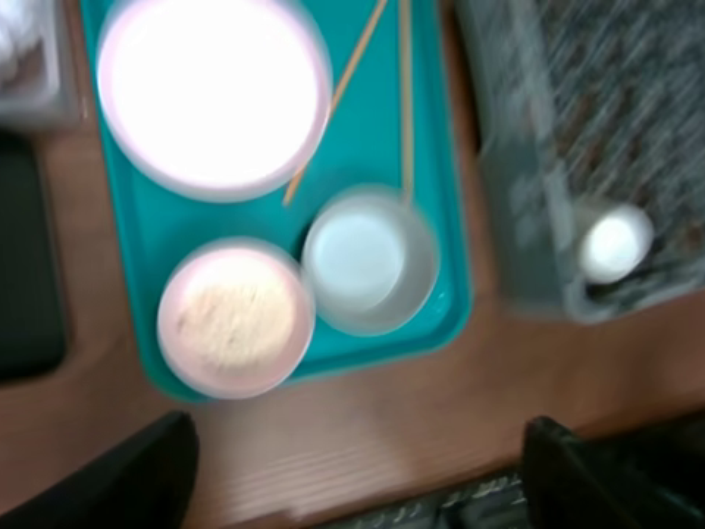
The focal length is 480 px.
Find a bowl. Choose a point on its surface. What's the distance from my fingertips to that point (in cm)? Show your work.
Where the fingertips would meet: at (356, 435), depth: about 9.5 cm
Bowl: at (240, 269), depth: about 40.4 cm
Ahead = object depth - fingertip depth = 40.4 - 9.5 = 30.9 cm
Right of the fingertips: about -10.2 cm
Down from the fingertips: about -3.1 cm
Straight-line distance = sqrt(ahead^2 + right^2 + down^2) = sqrt(30.9^2 + (-10.2)^2 + (-3.1)^2) = 32.7 cm
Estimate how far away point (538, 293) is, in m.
0.44
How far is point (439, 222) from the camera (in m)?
0.47
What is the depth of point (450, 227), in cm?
46.9
